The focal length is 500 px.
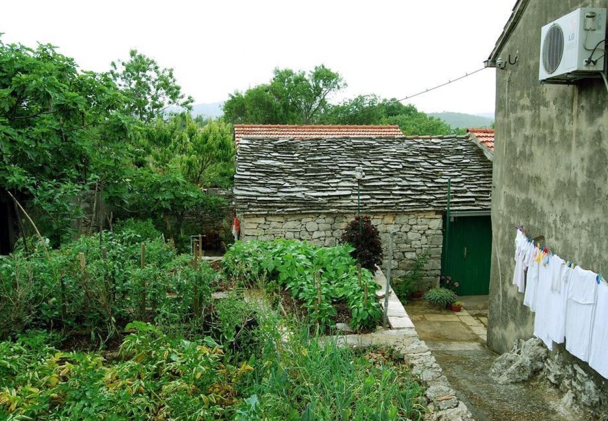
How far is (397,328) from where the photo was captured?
6.34 metres

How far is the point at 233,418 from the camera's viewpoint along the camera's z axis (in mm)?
3569

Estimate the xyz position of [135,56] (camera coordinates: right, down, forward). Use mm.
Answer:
(-9417, -8597, 27704)

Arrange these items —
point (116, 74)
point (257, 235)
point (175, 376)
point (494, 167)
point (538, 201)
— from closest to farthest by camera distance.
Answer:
point (175, 376) → point (538, 201) → point (494, 167) → point (257, 235) → point (116, 74)

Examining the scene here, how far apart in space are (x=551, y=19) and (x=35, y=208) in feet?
30.2

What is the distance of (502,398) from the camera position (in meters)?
5.94

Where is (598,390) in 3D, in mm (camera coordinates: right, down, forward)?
(3192, 1951, 5376)

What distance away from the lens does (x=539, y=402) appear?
5975 mm

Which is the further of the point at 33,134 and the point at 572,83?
the point at 33,134

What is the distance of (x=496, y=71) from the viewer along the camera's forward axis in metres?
8.66

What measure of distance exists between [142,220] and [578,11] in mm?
11282

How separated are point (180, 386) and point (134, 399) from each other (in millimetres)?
333

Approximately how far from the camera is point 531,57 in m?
7.09

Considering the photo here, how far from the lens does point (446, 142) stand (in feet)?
46.0

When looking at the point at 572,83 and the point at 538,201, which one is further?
the point at 538,201

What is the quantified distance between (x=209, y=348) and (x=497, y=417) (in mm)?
3279

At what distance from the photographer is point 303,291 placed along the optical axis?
7.06m

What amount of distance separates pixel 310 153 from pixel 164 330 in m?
8.92

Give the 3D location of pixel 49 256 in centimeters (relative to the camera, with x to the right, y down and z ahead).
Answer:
(-278, 50, 542)

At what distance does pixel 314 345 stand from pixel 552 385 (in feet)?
11.9

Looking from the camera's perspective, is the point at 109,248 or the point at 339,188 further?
the point at 339,188

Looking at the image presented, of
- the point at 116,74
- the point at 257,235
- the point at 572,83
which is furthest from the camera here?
the point at 116,74

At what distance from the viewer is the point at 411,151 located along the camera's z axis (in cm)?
1354
